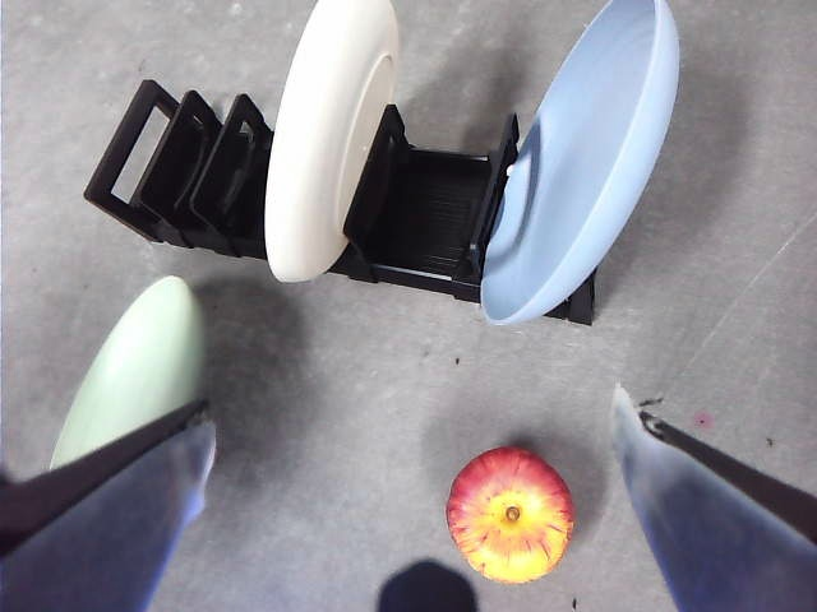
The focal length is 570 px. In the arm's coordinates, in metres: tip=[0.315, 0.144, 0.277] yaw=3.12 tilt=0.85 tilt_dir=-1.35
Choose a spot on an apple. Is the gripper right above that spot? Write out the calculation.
Apple: at (511, 514)
Spot straight below the gripper: (511, 509)
Gap right in the image ≈ 0.000 m
Gap up in the image ≈ -0.003 m
Image right, in the arm's axes = (cos(yaw), sin(yaw)) = (cos(3.12), sin(3.12)) = (-1.000, 0.022)
Image up, in the arm's axes = (-sin(yaw), cos(yaw)) = (-0.022, -1.000)
Move = gap right · image right + gap up · image up = 0.000 · (-1.000, 0.022) + (-0.003) · (-0.022, -1.000) = (0.000, 0.003) m
Goal = tip + move = (0.315, 0.144) + (0.000, 0.003) = (0.315, 0.147) m
Distance to move = √(0.000² + 0.003²) = 0.003 m
Lined up (within 0.02 m)? 0.003 < 0.02, so yes
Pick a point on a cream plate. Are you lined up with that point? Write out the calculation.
Cream plate: at (329, 134)
Spot straight below the gripper: (511, 509)
Gap right in the image ≈ -0.070 m
Gap up in the image ≈ 0.171 m
Image right, in the arm's axes = (cos(yaw), sin(yaw)) = (cos(3.12), sin(3.12)) = (-1.000, 0.022)
Image up, in the arm's axes = (-sin(yaw), cos(yaw)) = (-0.022, -1.000)
Move = gap right · image right + gap up · image up = -0.070 · (-1.000, 0.022) + 0.171 · (-0.022, -1.000) = (0.066, -0.173) m
Goal = tip + move = (0.315, 0.144) + (0.066, -0.173) = (0.381, -0.029) m
Distance to move = √(0.066² + (-0.173)²) = 0.185 m
Lined up (within 0.02 m)? 0.185 ≥ 0.02, so no
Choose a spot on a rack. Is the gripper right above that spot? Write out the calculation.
Rack: at (421, 217)
Spot straight below the gripper: (511, 509)
Gap right in the image ≈ -0.061 m
Gap up in the image ≈ 0.223 m
Image right, in the arm's axes = (cos(yaw), sin(yaw)) = (cos(3.12), sin(3.12)) = (-1.000, 0.022)
Image up, in the arm's axes = (-sin(yaw), cos(yaw)) = (-0.022, -1.000)
Move = gap right · image right + gap up · image up = -0.061 · (-1.000, 0.022) + 0.223 · (-0.022, -1.000) = (0.056, -0.224) m
Goal = tip + move = (0.315, 0.144) + (0.056, -0.224) = (0.371, -0.080) m
Distance to move = √(0.056² + (-0.224)²) = 0.231 m
Lined up (within 0.02 m)? 0.231 ≥ 0.02, so no
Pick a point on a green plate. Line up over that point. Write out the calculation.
Green plate: at (134, 370)
Spot straight below the gripper: (511, 509)
Gap right in the image ≈ -0.255 m
Gap up in the image ≈ 0.096 m
Image right, in the arm's axes = (cos(yaw), sin(yaw)) = (cos(3.12), sin(3.12)) = (-1.000, 0.022)
Image up, in the arm's axes = (-sin(yaw), cos(yaw)) = (-0.022, -1.000)
Move = gap right · image right + gap up · image up = -0.255 · (-1.000, 0.022) + 0.096 · (-0.022, -1.000) = (0.253, -0.102) m
Goal = tip + move = (0.315, 0.144) + (0.253, -0.102) = (0.568, 0.042) m
Distance to move = √(0.253² + (-0.102)²) = 0.273 m
Already lined up (within 0.02 m)? 0.273 ≥ 0.02, so no
